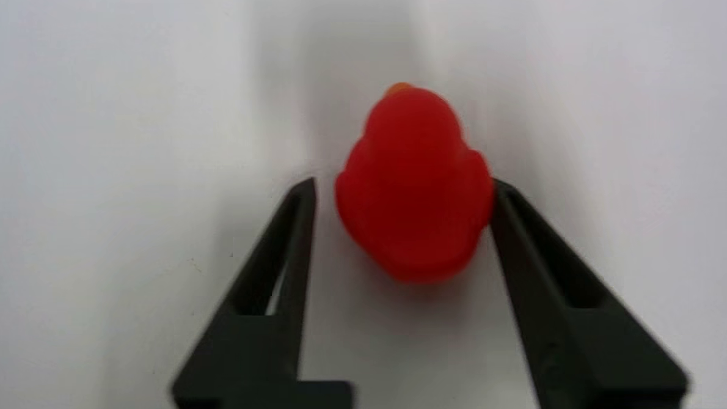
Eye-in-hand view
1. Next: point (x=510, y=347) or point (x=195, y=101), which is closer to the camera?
point (x=510, y=347)
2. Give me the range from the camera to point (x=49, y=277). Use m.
around 0.132 m
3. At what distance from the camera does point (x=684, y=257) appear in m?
around 0.123 m
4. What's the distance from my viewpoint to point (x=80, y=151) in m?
around 0.144 m
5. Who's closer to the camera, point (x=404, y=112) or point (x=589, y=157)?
point (x=404, y=112)
